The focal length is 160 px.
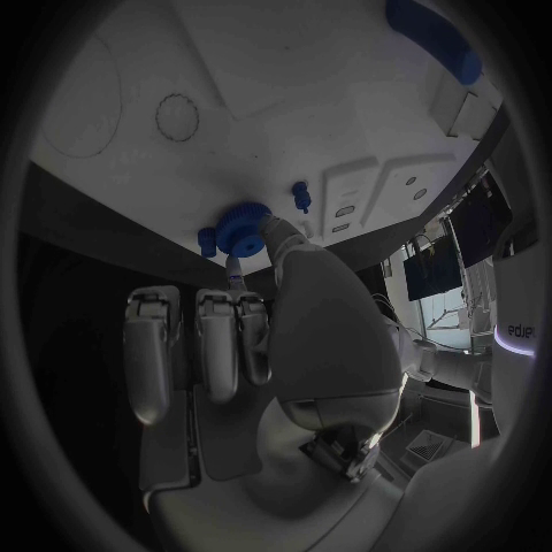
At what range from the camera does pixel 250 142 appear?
8.0 cm

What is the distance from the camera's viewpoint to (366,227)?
0.219 metres

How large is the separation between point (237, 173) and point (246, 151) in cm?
1.7

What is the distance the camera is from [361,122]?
0.072 m

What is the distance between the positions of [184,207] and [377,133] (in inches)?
6.21

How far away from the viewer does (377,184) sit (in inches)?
5.00

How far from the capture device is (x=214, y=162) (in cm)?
8.7

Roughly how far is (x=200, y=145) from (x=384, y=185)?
16.9 cm

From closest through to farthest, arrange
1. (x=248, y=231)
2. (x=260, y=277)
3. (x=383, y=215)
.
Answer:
(x=248, y=231) < (x=383, y=215) < (x=260, y=277)

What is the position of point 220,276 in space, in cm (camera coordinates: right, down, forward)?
(-9.6, 0.1, 27.7)

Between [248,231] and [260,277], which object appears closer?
[248,231]

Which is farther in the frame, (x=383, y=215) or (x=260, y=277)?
(x=260, y=277)

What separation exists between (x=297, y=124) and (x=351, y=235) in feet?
0.640

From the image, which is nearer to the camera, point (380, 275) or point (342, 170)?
point (342, 170)

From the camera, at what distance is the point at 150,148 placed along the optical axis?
0.061m

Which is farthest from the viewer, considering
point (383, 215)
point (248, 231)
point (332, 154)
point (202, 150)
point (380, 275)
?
point (380, 275)

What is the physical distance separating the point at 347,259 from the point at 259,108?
0.387m

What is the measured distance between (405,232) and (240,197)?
0.403m

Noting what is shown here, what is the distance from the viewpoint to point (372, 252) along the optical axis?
38.6 cm

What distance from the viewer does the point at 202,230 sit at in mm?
143

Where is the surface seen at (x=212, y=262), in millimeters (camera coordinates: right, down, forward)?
(-89, -15, 220)

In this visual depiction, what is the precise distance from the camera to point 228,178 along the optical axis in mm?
102

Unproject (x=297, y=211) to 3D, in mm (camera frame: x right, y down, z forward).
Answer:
(27, -55, 157)
